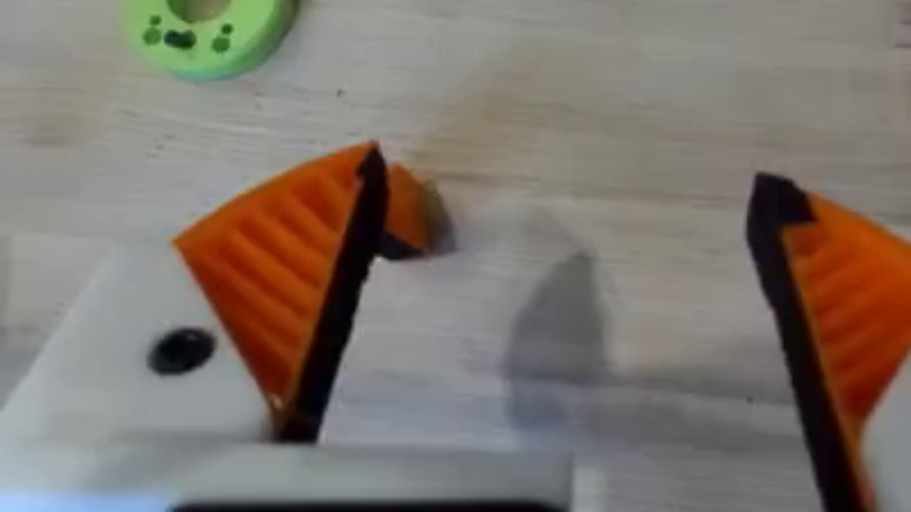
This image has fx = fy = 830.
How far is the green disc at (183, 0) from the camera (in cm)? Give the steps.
True span ≈ 9.1 cm
Edge pixels: (124, 0), (292, 0)
Span in pixels = 292 − 124 = 168 px
Depth = focal length × true span / span in pixels = 830 × 9.1 / 168 = 45.0 cm
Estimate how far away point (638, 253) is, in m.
0.407
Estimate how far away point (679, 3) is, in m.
0.440
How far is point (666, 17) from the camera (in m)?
0.438
